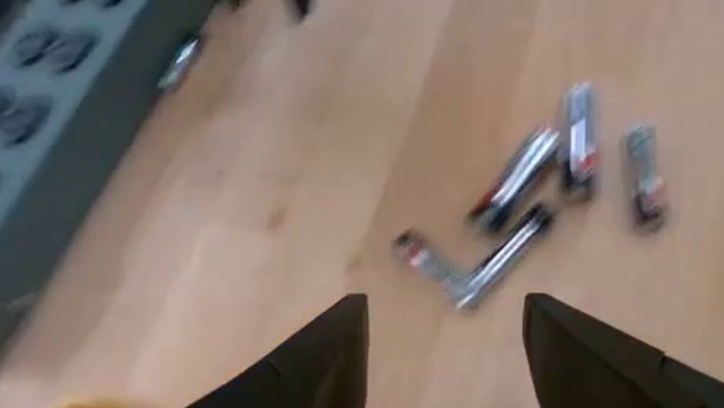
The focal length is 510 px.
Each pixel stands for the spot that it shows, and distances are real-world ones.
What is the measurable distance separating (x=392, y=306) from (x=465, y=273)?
0.03 meters

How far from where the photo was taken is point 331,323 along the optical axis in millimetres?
89

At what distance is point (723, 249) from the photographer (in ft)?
0.58

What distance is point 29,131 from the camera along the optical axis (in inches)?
11.75

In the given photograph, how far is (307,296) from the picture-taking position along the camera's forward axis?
9.20 inches

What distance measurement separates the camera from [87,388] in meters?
0.26

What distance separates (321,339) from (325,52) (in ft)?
0.81

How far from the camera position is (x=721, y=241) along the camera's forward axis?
0.18 m

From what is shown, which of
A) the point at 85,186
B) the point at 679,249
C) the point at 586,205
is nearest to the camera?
the point at 679,249

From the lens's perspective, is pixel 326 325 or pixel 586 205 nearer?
pixel 326 325

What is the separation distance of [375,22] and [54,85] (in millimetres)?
188

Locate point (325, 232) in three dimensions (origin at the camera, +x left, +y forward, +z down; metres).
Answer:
(0.017, 0.246, 0.014)

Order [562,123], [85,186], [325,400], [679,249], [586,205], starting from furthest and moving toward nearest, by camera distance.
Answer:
[85,186], [562,123], [586,205], [679,249], [325,400]

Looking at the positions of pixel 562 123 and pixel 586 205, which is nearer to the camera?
pixel 586 205

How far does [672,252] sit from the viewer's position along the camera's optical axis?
0.18m

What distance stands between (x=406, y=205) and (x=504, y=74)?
0.08m

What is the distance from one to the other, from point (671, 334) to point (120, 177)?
0.30 metres

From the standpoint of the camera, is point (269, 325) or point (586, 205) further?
point (269, 325)

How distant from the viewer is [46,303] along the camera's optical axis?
292 millimetres

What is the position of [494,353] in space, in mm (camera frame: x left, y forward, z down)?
(-52, 191, 58)

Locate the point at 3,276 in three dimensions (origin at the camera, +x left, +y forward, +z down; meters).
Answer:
(0.189, 0.284, 0.039)

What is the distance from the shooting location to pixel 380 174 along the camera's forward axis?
0.25 metres

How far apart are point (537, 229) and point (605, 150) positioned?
0.157ft
